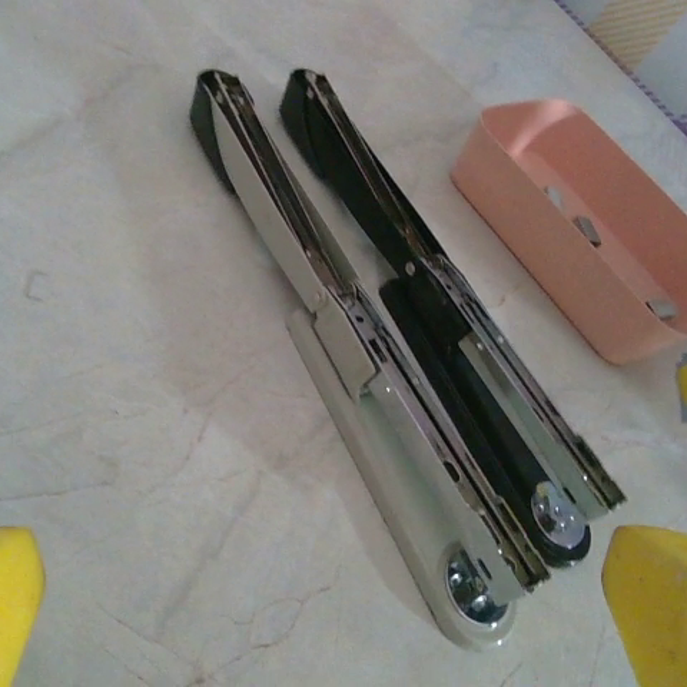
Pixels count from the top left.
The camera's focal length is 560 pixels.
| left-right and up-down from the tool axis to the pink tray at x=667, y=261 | right 0.25 meters, down 0.05 meters |
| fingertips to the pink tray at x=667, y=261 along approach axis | 0.31 meters |
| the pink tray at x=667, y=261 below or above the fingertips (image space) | above |
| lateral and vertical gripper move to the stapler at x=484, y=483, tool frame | right 0.06 meters, down 0.07 meters |
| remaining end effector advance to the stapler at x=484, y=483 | 0.10 meters |
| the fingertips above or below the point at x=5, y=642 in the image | above |
